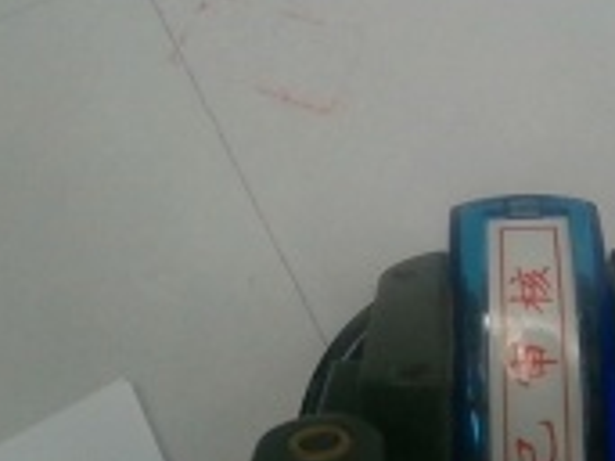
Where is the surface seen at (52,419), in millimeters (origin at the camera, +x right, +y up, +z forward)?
(-49, -38, 165)

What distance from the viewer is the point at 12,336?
0.175 meters

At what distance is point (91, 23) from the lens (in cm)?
20.7

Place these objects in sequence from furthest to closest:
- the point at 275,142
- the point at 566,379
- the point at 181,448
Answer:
the point at 275,142 → the point at 181,448 → the point at 566,379

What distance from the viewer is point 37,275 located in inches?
7.09

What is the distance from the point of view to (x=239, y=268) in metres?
0.172

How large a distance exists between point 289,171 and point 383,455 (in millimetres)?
117

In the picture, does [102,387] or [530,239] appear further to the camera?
[102,387]

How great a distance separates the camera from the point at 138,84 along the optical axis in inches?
7.77

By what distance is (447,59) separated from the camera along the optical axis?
0.186 m

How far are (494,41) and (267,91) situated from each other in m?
0.055

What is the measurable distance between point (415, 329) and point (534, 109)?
0.108m

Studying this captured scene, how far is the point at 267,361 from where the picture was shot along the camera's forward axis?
0.162 m

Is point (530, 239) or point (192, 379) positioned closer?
point (530, 239)

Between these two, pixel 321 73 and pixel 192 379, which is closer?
pixel 192 379

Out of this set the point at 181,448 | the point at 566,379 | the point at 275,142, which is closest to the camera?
the point at 566,379

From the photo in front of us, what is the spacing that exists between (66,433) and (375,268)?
6.9 centimetres

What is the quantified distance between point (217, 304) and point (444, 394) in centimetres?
10.1

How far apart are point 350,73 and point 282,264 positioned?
50 mm

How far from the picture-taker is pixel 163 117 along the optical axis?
192 millimetres

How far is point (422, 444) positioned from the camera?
0.242 feet

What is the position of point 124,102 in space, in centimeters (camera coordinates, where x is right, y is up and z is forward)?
(-4.1, 2.9, 19.6)

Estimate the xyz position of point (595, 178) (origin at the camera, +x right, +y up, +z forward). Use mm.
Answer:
(64, 12, 167)
